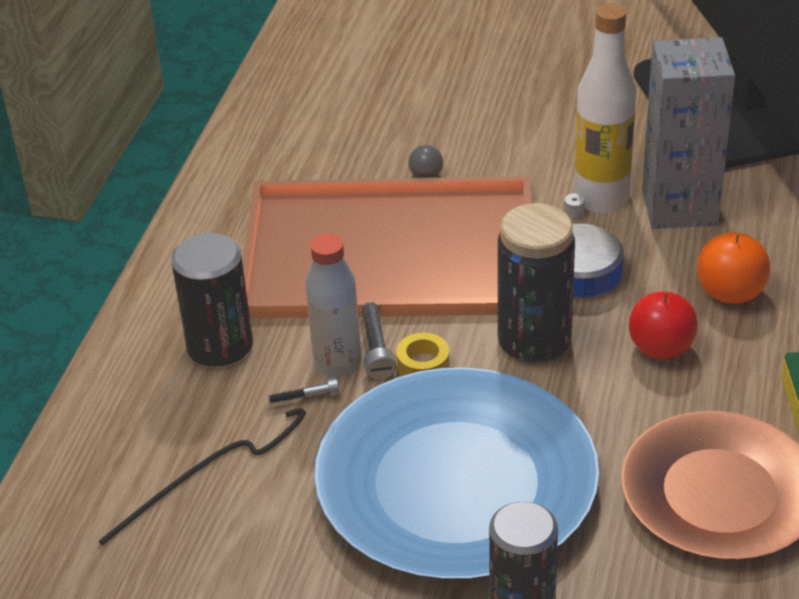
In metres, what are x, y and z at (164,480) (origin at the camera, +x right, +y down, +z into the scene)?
(-0.214, 0.165, 1.483)

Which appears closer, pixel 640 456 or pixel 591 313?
pixel 640 456

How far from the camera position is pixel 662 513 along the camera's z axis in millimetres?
1416

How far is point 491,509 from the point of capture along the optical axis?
4.711ft

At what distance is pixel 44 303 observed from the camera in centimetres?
312.1

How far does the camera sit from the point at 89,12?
10.526ft

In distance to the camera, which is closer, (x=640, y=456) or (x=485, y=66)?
(x=640, y=456)

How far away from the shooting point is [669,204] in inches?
67.01

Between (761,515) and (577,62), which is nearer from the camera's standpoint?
(761,515)

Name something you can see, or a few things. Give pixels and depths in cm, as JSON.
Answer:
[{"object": "bolt", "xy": [378, 352], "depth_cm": 155.4}, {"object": "plate", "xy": [450, 467], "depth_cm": 147.6}]

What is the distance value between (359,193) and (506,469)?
438 mm

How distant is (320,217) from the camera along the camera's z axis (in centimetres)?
175.7

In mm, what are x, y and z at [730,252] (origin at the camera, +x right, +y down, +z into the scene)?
(323, -46, 1592)

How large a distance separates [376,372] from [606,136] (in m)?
0.356

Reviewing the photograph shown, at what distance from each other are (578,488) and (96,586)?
1.395 feet

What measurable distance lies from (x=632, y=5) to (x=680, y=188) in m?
0.451

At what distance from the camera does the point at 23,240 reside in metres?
3.268

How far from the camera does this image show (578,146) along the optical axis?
1.714 meters
